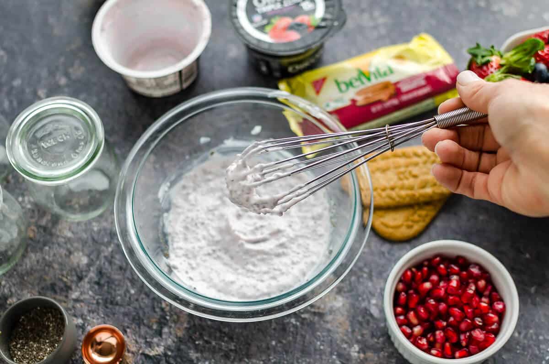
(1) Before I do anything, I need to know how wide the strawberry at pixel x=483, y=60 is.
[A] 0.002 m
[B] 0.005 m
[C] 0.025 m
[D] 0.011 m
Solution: [C]
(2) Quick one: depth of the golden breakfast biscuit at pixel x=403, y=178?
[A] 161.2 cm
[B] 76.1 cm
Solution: [B]
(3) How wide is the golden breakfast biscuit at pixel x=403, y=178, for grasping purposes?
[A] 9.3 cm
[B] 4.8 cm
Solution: [B]
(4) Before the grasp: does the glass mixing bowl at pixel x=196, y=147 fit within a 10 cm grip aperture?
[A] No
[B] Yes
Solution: [A]
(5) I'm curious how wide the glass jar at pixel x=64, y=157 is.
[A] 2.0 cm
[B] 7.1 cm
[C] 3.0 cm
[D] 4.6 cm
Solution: [B]
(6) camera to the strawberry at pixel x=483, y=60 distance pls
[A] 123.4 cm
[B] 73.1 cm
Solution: [B]
